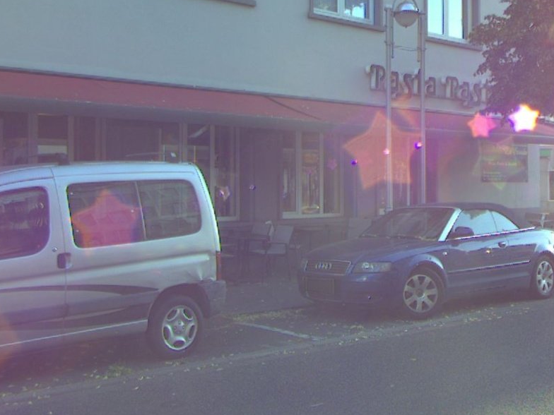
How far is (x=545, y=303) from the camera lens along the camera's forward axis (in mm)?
9204

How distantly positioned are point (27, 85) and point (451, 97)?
1036cm

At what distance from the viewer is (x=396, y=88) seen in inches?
577

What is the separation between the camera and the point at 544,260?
1017cm

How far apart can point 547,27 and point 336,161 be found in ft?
15.2

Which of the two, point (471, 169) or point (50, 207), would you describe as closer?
point (50, 207)

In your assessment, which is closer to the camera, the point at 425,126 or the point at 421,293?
the point at 421,293

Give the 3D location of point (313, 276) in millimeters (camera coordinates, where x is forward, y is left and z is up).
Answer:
(8539, -448, -809)

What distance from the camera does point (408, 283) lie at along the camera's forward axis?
27.6 feet

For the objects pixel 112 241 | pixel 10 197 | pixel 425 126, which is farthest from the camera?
pixel 425 126

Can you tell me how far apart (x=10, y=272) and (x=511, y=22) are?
10.8 metres

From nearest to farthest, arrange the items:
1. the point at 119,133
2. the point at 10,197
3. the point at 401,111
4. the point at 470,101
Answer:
the point at 10,197 → the point at 119,133 → the point at 401,111 → the point at 470,101

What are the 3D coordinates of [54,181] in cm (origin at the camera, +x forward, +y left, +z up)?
(580, 186, 21)

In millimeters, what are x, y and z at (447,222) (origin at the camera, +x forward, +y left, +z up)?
(8933, -2191, -182)

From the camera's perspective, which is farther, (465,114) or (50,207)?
(465,114)

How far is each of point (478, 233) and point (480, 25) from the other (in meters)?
5.97

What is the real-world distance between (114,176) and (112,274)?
81 centimetres

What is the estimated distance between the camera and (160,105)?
9.15 meters

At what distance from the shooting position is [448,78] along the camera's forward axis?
15.8 meters

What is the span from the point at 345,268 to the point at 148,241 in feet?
9.34

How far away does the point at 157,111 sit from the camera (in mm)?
9128

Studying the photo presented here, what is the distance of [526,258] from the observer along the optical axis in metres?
9.78

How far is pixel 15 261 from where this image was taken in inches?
215
